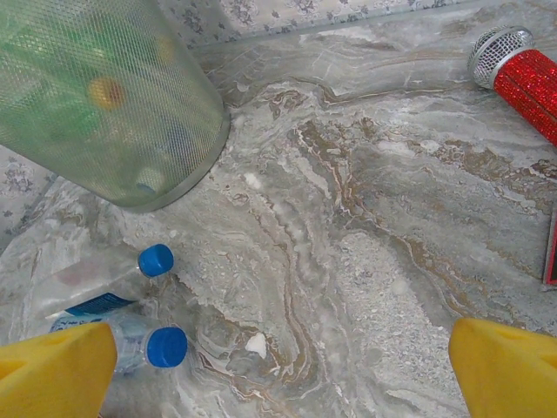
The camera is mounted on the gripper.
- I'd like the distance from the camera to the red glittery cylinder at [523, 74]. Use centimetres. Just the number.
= 25.8
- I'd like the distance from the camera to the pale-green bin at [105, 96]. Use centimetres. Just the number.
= 30.9
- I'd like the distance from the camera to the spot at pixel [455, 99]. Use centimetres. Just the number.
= 32.3
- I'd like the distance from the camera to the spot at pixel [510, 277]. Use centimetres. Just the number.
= 23.1
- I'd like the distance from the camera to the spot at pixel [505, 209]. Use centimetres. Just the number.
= 25.4
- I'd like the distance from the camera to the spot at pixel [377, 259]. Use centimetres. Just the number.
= 27.9
